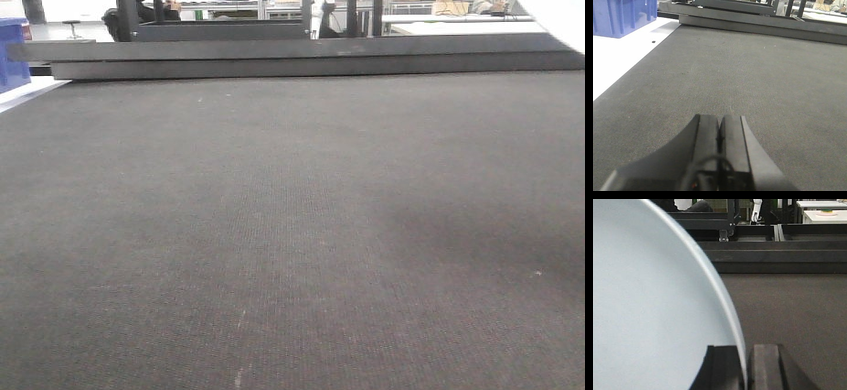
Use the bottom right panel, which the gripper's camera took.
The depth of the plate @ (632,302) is 0.144 meters.
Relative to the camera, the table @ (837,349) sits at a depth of 0.571 meters.
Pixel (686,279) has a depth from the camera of 0.132 meters.
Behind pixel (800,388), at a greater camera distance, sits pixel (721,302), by 0.027 meters.
